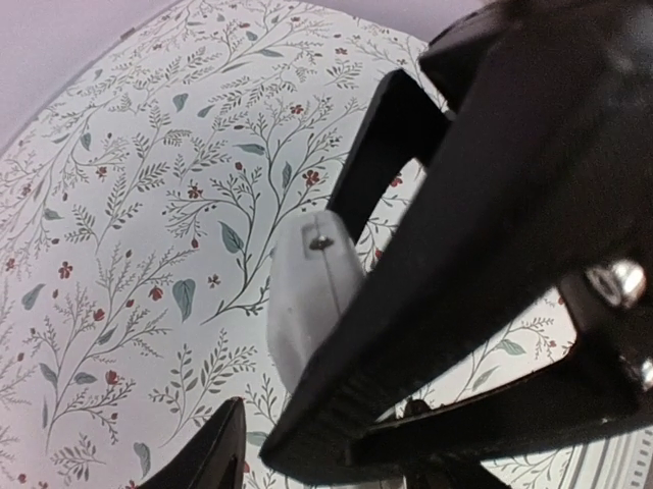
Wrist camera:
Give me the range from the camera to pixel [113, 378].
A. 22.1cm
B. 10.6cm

A

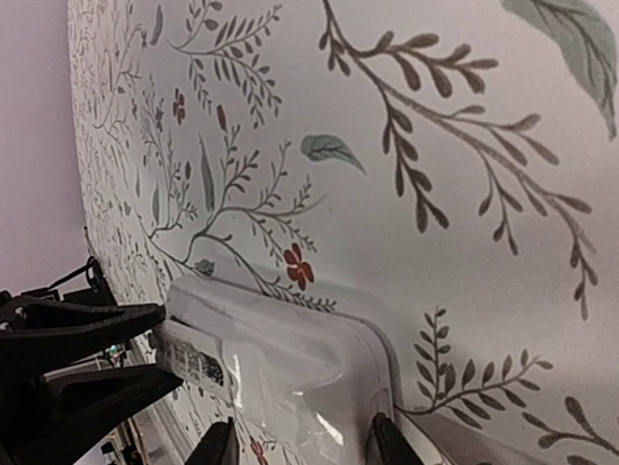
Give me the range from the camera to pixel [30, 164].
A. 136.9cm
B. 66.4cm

B

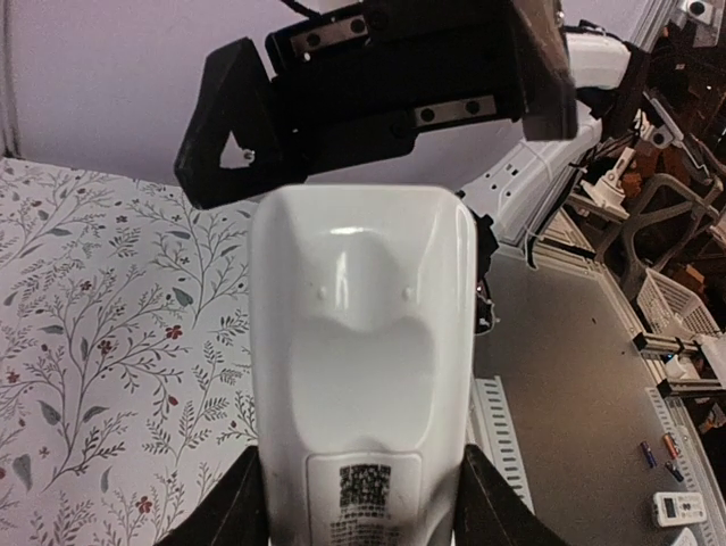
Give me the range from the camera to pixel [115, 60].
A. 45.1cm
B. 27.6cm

A

